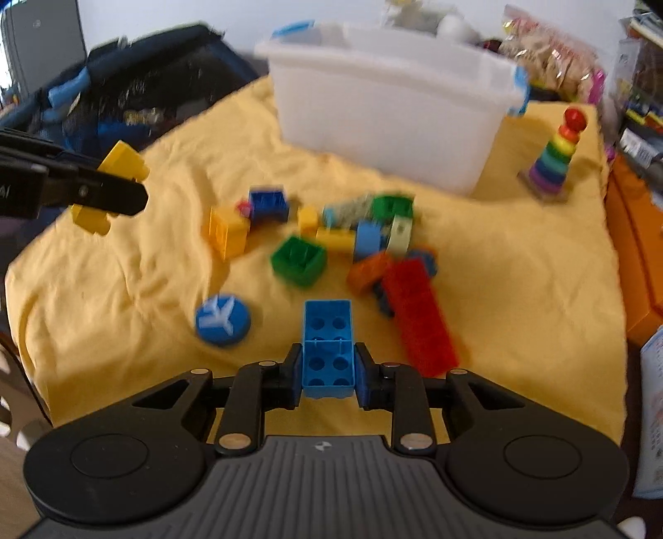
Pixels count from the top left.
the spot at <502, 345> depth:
7.5 in
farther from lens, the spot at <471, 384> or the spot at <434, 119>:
the spot at <434, 119>
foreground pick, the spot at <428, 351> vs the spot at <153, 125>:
the spot at <428, 351>
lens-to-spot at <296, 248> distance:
8.8 in
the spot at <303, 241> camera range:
8.9 in
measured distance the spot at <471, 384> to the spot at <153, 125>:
38.6 in
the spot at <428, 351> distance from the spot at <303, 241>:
4.6 in
